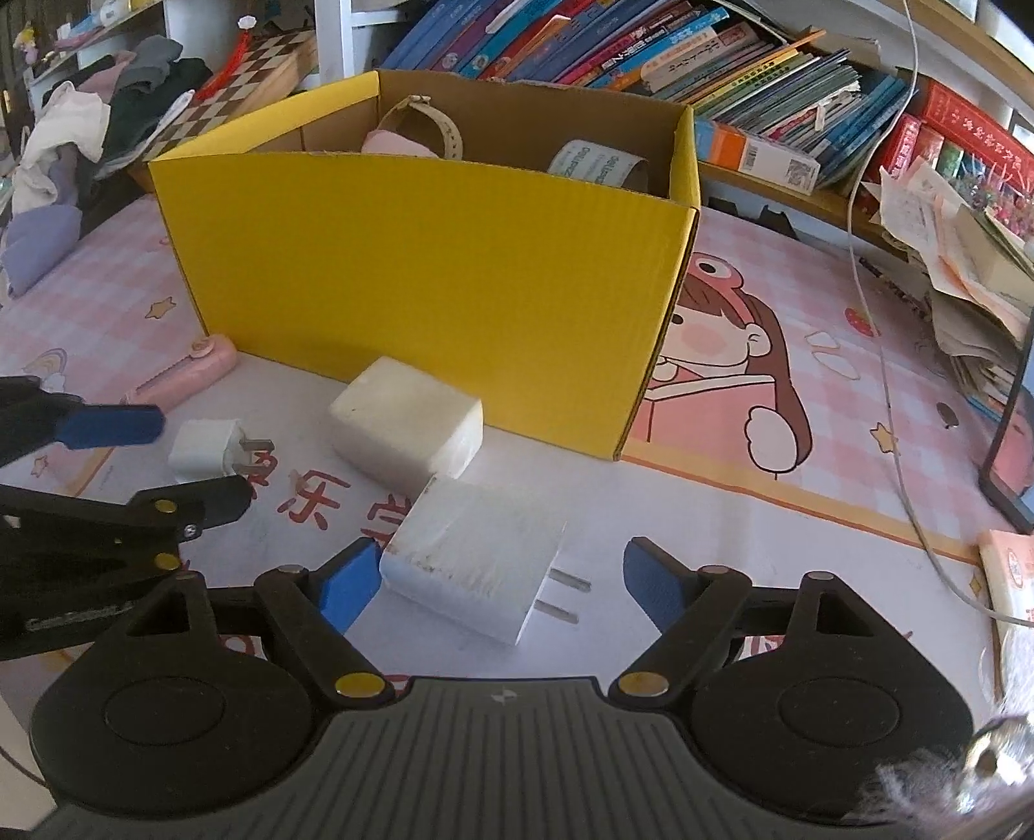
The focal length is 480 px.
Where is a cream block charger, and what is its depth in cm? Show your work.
Position in the image: (407, 423)
Endpoints: (337, 397), (470, 462)
Span in pixels = sqrt((470 - 337)^2 + (462 - 397)^2) = 148 px
Real span ≈ 5.8 cm
Depth = focal length * real span / span in pixels = 480 * 5.8 / 148 = 18.8 cm
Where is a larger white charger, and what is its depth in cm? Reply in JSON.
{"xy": [475, 565], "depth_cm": 14.4}
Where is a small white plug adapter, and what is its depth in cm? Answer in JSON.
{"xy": [204, 449], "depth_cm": 16.7}
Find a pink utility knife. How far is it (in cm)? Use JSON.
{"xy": [185, 381], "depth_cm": 21.0}
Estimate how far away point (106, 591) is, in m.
0.079
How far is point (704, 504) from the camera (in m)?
0.192
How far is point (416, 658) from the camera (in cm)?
14.8
